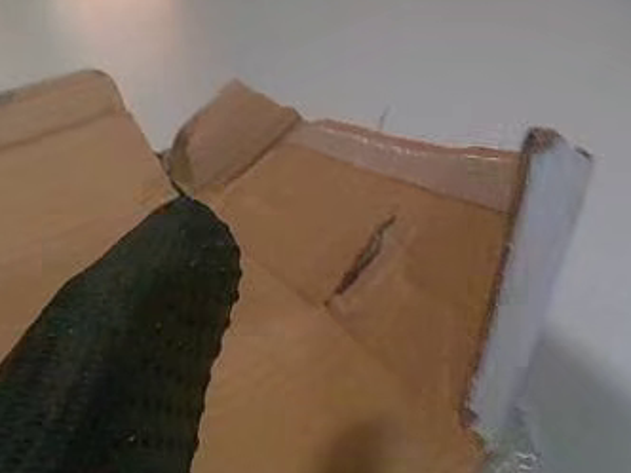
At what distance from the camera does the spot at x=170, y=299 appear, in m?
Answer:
0.085
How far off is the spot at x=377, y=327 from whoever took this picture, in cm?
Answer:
17.0
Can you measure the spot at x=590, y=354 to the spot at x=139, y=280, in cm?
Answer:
16.7
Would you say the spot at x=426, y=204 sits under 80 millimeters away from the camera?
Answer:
No
